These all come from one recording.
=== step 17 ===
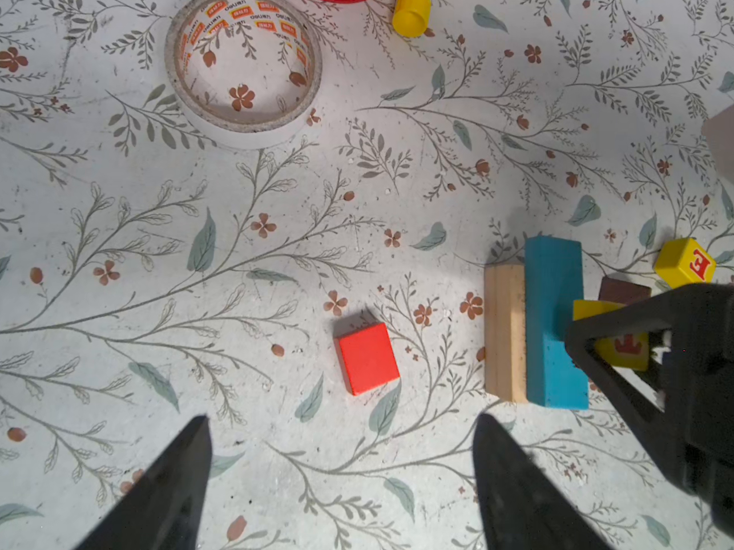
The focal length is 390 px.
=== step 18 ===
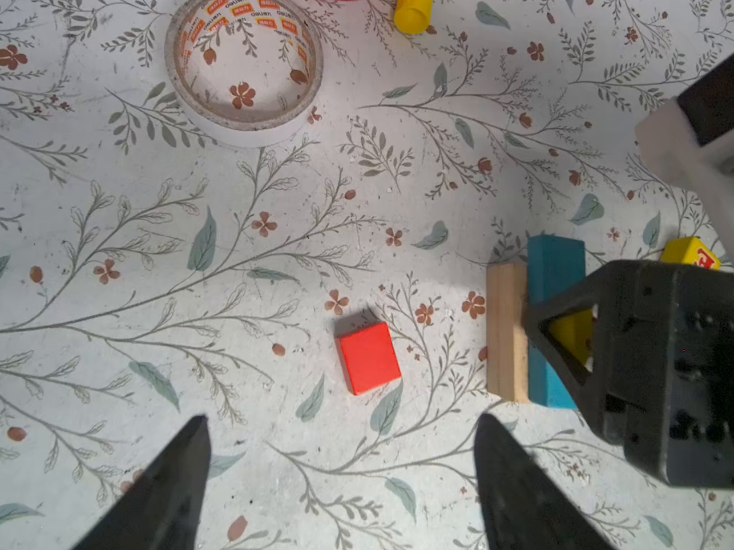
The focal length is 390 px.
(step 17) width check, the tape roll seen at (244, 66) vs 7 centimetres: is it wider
yes

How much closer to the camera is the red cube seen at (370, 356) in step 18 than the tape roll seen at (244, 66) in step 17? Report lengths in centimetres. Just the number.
3.4

